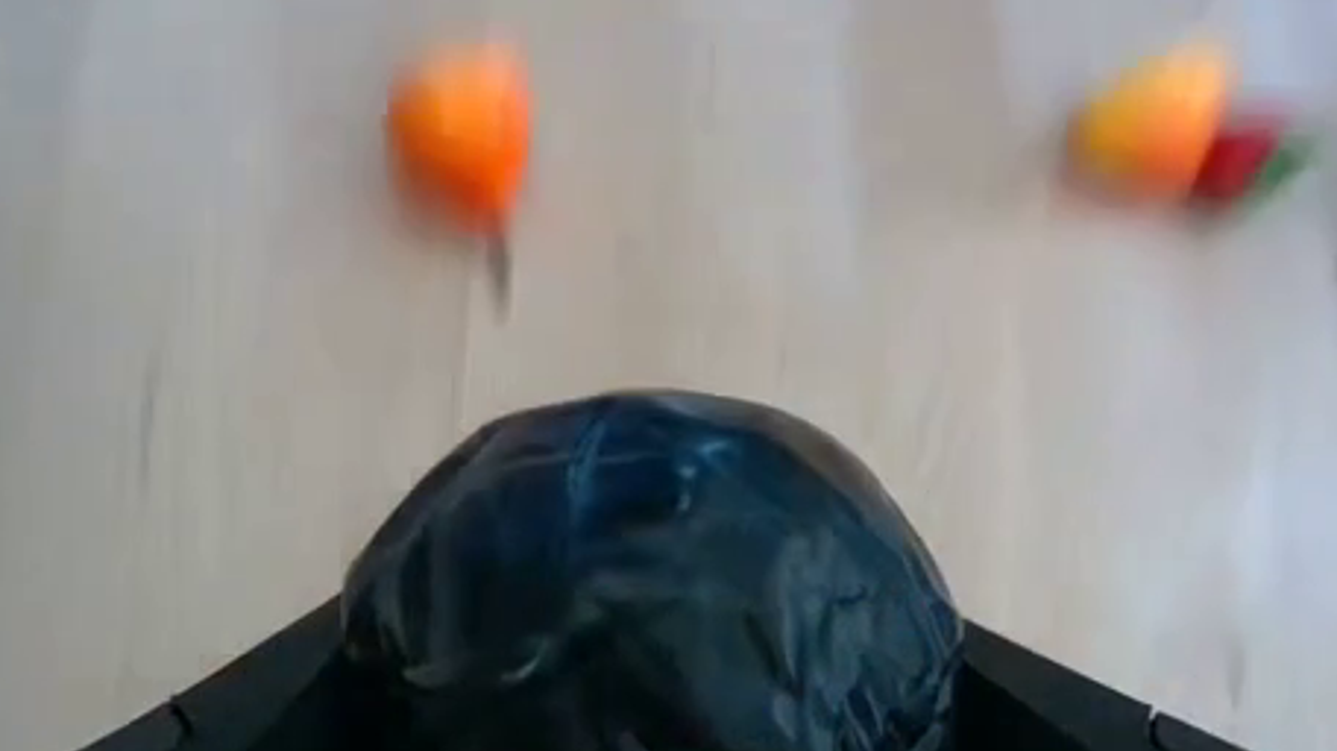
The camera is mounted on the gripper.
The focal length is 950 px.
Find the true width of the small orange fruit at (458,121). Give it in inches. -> 1.2 inches
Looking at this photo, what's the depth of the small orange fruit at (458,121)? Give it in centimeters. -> 19.8 centimeters
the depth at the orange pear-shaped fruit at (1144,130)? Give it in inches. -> 9.1 inches
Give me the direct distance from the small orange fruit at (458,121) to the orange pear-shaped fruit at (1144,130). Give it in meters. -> 0.169 meters
